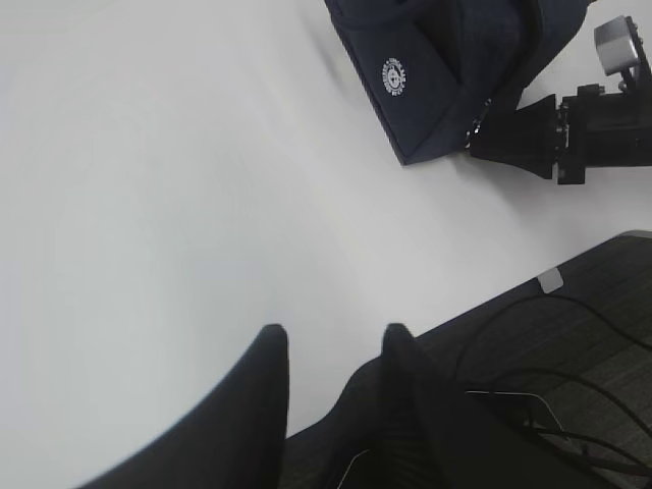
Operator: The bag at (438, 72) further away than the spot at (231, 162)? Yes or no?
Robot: No
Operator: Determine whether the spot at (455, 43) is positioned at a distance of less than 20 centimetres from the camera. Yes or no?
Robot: No
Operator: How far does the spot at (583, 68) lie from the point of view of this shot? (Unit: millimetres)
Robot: ~595 millimetres
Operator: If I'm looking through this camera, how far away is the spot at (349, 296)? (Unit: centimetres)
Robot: ~49 centimetres
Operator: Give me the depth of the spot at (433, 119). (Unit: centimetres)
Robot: ~46 centimetres
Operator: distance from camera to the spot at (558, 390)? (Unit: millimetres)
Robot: ~1173 millimetres
